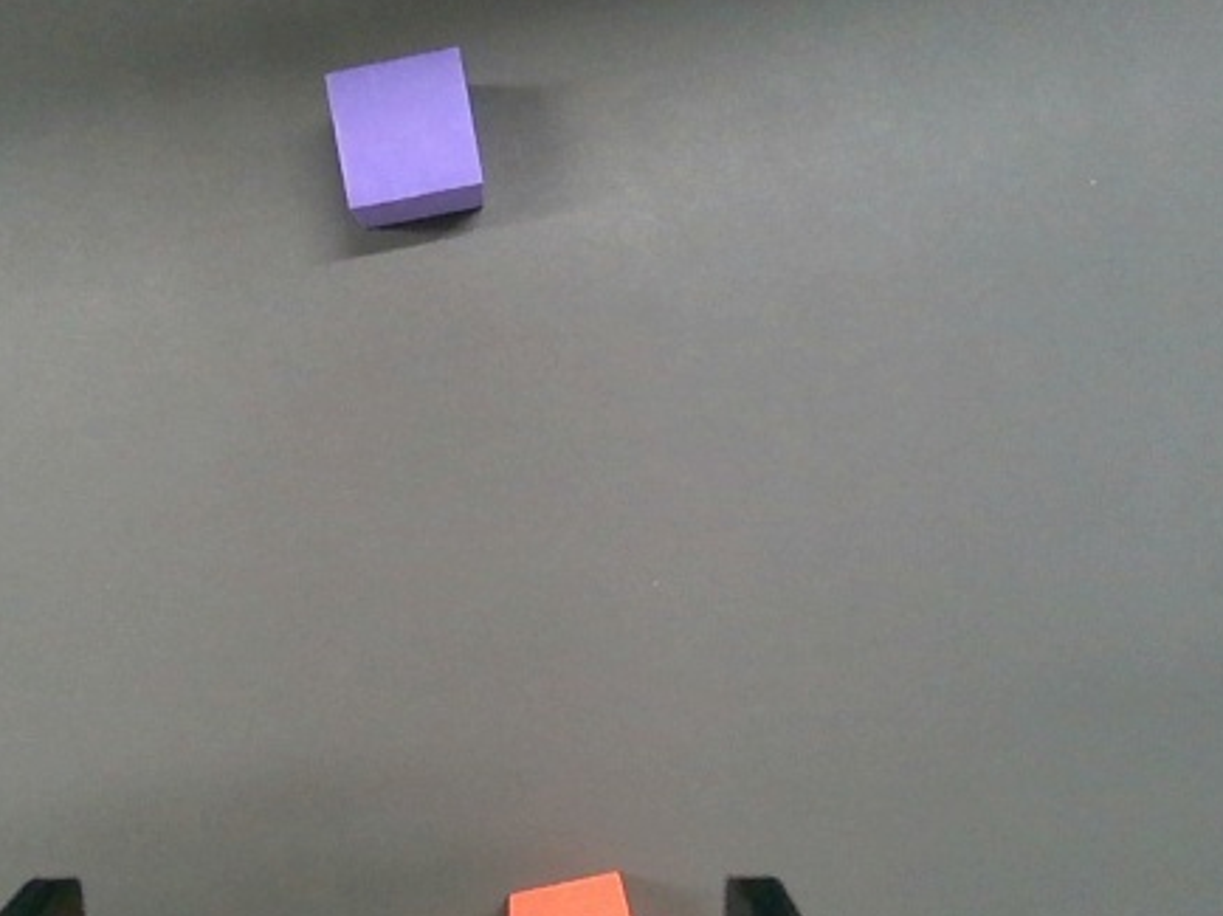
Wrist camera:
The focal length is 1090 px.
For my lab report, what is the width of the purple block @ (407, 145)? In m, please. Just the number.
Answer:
0.060
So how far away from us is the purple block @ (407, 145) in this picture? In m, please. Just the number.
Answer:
0.492
